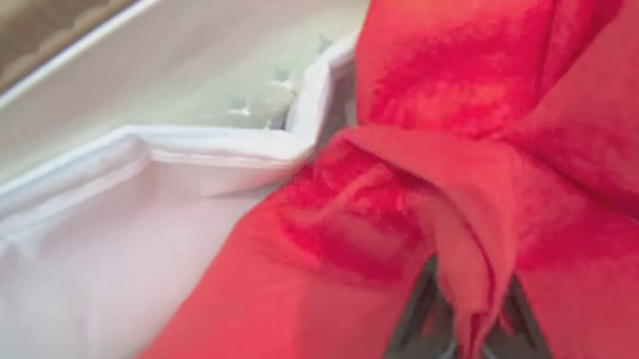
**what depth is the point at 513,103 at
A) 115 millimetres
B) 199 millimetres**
A

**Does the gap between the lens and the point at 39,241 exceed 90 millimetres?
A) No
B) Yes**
B

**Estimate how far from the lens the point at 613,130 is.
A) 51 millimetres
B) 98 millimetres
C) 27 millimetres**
B

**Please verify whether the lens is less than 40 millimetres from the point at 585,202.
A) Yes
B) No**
B

